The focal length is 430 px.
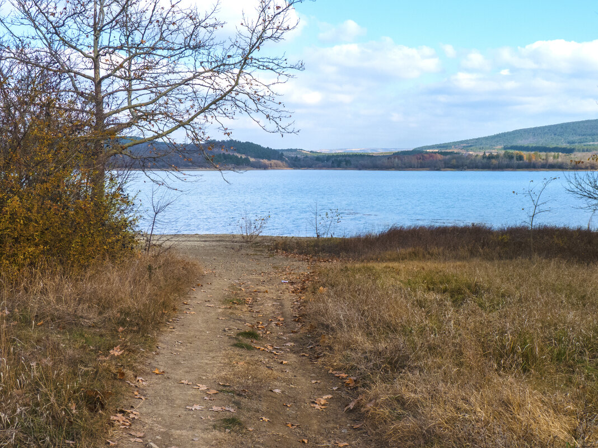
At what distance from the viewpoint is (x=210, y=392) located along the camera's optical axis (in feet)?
18.5

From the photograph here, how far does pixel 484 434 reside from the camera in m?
3.96

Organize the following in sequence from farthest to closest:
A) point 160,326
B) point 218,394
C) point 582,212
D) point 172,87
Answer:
1. point 582,212
2. point 172,87
3. point 160,326
4. point 218,394

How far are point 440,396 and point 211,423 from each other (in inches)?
102

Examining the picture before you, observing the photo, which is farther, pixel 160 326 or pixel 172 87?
pixel 172 87

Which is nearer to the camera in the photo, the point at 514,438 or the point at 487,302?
the point at 514,438

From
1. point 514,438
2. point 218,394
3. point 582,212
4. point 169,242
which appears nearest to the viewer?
point 514,438

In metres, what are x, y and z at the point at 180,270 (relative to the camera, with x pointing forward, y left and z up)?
(12.43, 3.46, -1.37)

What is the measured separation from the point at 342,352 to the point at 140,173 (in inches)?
471

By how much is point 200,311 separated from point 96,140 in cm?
491

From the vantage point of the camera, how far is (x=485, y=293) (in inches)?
366

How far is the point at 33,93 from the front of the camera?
8.55 m

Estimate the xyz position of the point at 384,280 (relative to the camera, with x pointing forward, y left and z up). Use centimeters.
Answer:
(1072, -214, -142)

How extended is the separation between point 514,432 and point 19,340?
5577 mm

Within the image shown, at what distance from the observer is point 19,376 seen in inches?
174

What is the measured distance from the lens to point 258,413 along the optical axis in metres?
5.27

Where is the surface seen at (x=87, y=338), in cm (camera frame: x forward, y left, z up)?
(607, 301, -163)

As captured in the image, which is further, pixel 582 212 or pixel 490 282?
pixel 582 212

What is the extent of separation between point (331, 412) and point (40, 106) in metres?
8.06

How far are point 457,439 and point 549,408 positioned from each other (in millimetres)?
1083

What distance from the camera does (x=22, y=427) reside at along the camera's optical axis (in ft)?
12.6

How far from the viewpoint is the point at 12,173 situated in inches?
300

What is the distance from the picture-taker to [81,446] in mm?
3869
